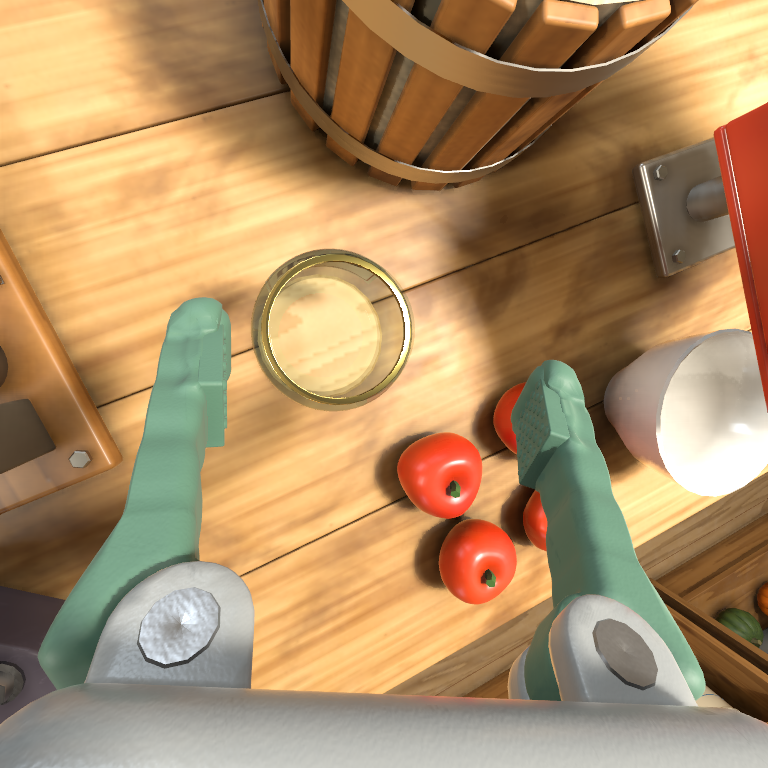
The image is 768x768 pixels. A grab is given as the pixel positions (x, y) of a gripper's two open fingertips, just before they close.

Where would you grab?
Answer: [[433, 592], [510, 519]]

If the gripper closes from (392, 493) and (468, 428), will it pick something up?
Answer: Yes

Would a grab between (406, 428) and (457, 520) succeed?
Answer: Yes

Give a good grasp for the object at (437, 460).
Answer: [[401, 511], [472, 427]]

